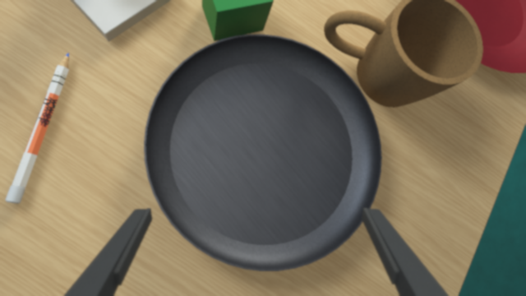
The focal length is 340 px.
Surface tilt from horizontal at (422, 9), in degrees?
88

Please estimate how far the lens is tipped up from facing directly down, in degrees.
17

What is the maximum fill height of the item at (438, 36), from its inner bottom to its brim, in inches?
2.6

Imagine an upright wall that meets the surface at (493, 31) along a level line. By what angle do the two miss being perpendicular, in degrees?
0

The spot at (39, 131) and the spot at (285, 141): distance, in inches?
7.2

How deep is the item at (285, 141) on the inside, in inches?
0.7

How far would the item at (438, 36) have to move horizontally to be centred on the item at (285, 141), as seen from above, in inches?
5.6

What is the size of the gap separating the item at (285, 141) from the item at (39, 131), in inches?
2.8

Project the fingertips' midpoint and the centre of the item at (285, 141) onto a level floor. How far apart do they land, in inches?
2.4

